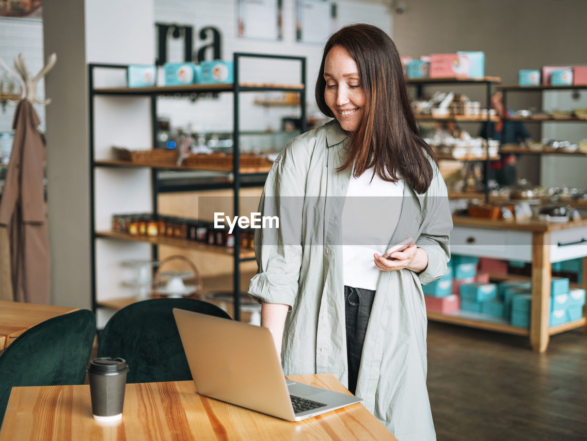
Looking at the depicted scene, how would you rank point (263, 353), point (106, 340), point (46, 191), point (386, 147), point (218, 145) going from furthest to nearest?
point (218, 145) > point (46, 191) > point (106, 340) > point (386, 147) > point (263, 353)

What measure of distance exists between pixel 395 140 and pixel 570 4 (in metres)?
8.58

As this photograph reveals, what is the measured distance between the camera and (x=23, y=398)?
158cm

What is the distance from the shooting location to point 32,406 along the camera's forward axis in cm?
153

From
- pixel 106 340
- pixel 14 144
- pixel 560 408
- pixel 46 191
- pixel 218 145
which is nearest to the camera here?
pixel 106 340

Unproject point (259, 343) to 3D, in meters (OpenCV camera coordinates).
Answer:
(-0.07, 0.24, 1.34)

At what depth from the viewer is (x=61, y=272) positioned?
194 inches

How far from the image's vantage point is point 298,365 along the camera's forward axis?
67.6 inches

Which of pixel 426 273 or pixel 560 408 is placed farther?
pixel 560 408

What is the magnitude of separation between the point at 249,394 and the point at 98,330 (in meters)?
3.51

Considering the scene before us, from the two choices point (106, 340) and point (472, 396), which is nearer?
point (106, 340)

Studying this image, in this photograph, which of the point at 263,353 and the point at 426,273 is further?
the point at 426,273

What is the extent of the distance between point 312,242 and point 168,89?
2.82m

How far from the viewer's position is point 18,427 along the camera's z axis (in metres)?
1.41

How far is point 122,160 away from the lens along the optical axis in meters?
4.60

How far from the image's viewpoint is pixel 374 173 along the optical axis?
5.48 feet

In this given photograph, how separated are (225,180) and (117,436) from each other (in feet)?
19.0

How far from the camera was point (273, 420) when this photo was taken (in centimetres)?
143

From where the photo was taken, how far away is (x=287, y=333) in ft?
5.72

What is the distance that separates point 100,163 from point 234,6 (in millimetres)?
5627

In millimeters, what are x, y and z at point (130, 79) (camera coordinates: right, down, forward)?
(-1031, -888, 4416)

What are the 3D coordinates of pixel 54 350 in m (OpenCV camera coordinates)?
(-0.72, 0.39, 2.10)

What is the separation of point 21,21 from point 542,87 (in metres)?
5.51
